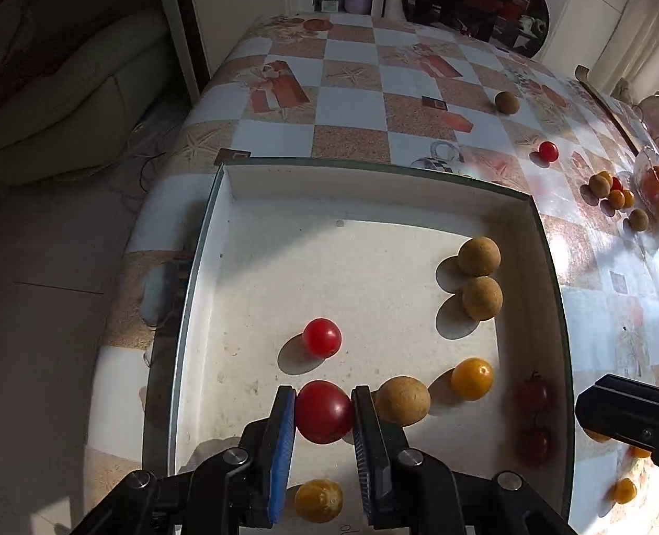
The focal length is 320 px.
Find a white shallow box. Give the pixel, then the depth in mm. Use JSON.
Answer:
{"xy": [237, 185], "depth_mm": 202}

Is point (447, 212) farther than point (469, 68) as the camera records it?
No

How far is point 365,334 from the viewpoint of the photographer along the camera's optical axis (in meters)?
0.175

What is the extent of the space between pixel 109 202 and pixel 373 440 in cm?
117.5

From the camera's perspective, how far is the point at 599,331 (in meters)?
0.186

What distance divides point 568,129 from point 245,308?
429 millimetres

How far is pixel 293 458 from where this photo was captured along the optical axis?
0.143 metres

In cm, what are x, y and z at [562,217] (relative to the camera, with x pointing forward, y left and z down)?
(23.3, -20.7, -5.3)

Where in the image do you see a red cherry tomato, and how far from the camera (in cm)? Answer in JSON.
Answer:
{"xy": [322, 336], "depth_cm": 15.6}

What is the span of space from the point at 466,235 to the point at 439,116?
142 millimetres

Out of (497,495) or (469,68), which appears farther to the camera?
(469,68)

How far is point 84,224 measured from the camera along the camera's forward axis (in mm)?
878

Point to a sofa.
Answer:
[59, 107]

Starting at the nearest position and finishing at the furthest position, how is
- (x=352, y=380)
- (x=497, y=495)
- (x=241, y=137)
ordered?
1. (x=497, y=495)
2. (x=352, y=380)
3. (x=241, y=137)

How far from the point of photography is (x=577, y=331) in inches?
7.30

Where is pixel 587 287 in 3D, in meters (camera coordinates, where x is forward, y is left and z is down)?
(0.203, -0.211, 0.007)

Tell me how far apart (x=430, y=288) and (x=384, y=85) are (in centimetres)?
23.0

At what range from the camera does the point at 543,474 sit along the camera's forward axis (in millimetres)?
131

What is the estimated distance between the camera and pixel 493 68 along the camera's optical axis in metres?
0.350

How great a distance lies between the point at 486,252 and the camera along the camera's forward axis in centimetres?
18.0
